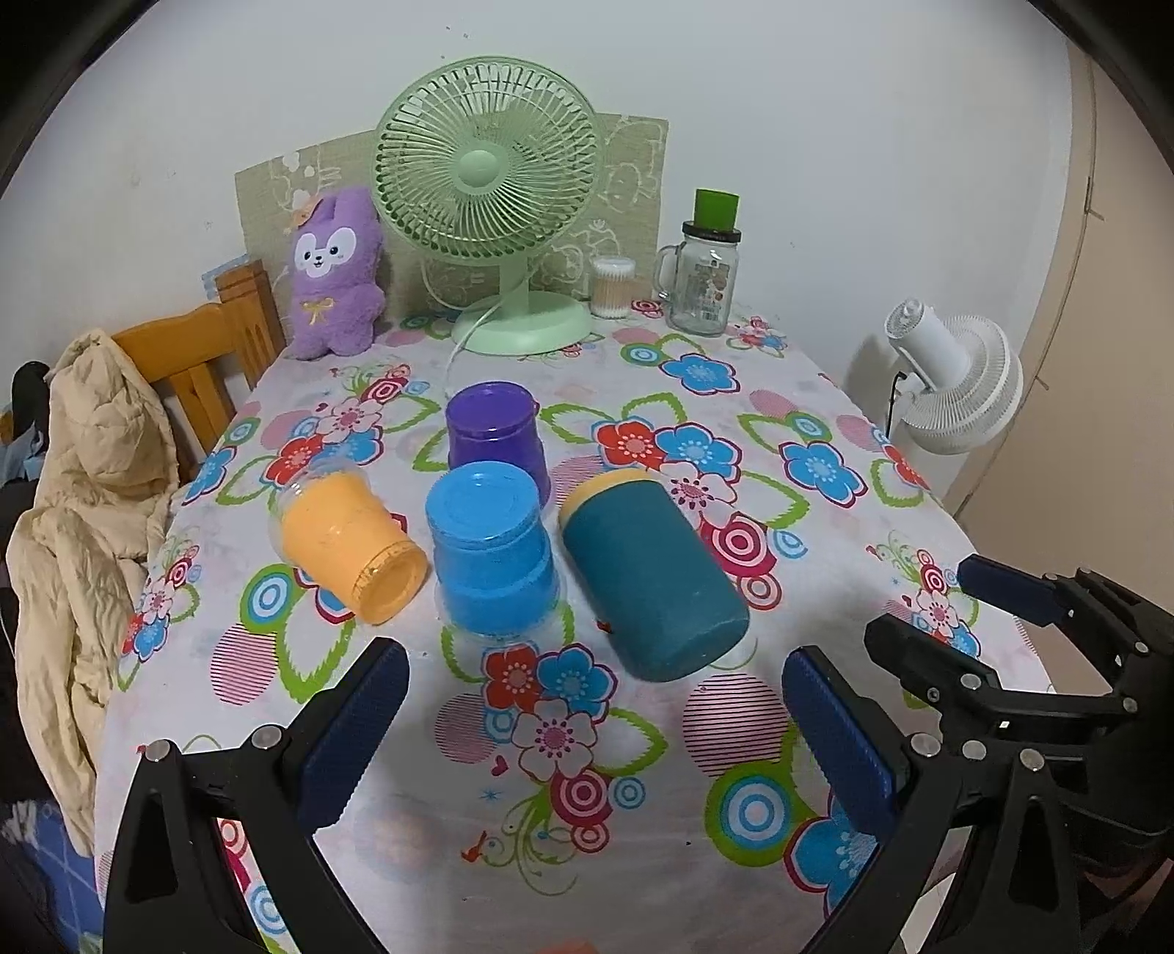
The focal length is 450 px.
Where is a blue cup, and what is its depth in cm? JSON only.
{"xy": [492, 555], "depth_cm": 19.3}
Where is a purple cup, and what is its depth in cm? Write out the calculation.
Position in the image: (500, 437)
Edges: (449, 447), (540, 442)
Span in the image = √((540 − 449)² + (447 − 442)²) = 91 px
Real span ≈ 5.4 cm
Depth = focal length × real span ÷ span in the image = 450 × 5.4 ÷ 91 = 26.7 cm
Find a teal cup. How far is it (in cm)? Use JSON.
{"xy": [650, 577], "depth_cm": 20.6}
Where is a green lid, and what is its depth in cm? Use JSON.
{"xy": [717, 210], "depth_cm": 42.4}
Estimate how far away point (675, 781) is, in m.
0.186
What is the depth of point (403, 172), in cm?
29.1
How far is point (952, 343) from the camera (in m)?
0.536
